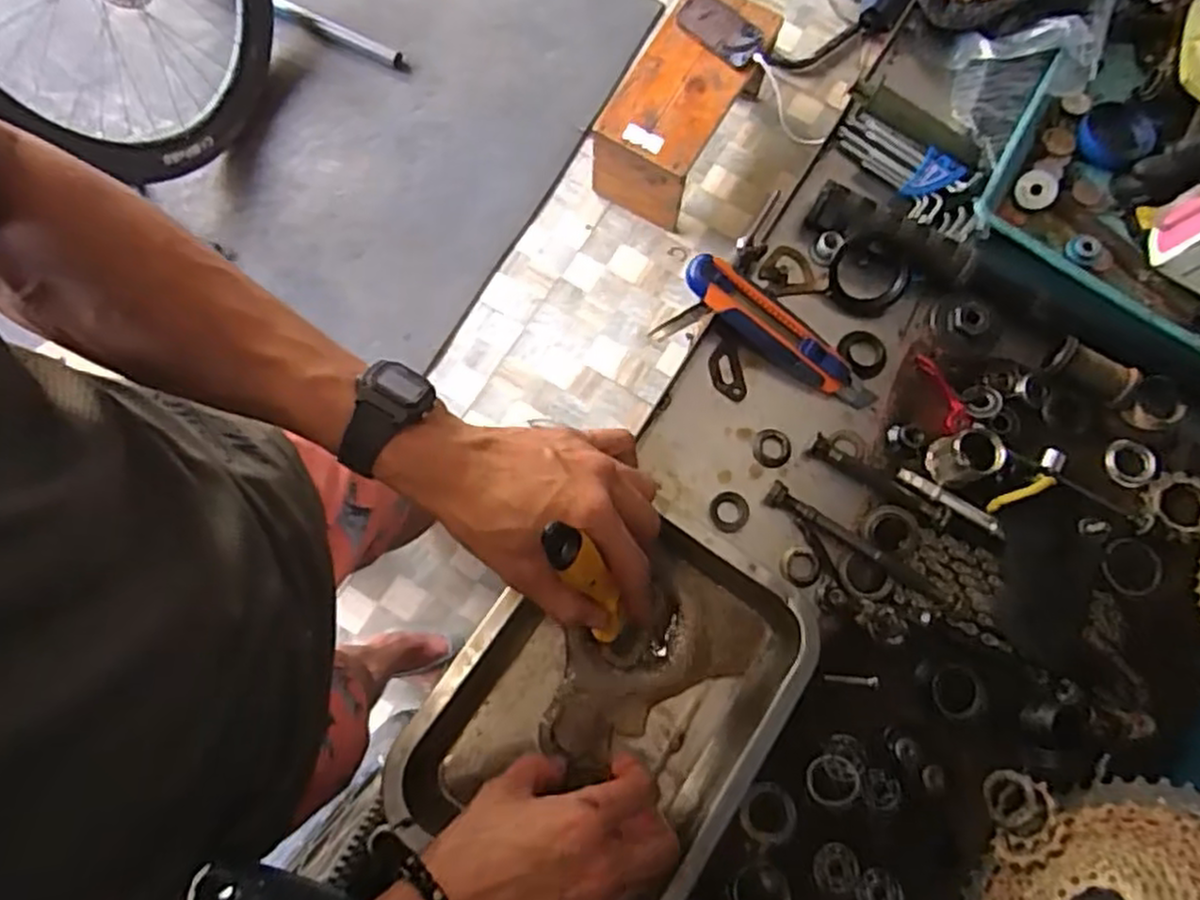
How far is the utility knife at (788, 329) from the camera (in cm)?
54.1
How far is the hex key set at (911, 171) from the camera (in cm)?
57.6
